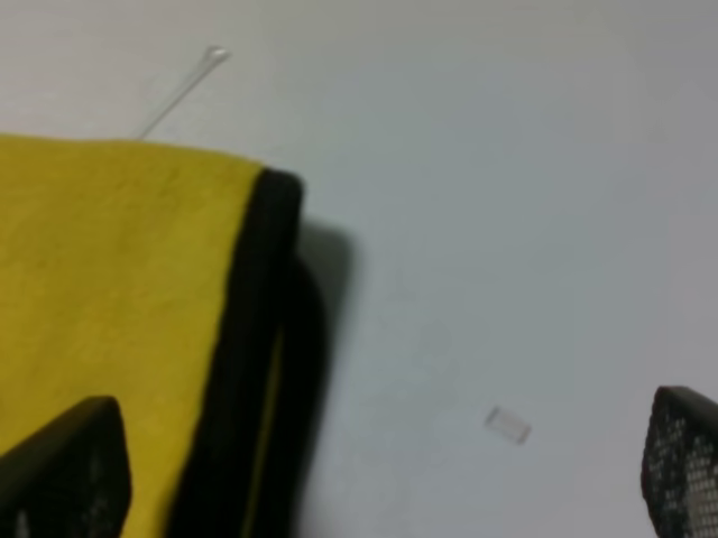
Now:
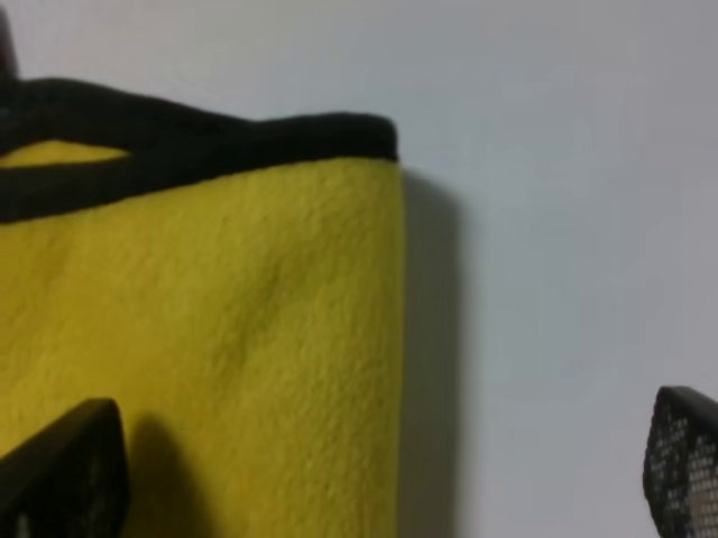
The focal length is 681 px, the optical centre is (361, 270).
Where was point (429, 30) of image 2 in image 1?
out of view
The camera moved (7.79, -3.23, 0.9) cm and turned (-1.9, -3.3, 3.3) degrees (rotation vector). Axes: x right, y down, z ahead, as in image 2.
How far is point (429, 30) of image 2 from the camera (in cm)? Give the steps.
In image 1: out of view, so can't triangulate
Depth by eye ≈ 16.2 cm
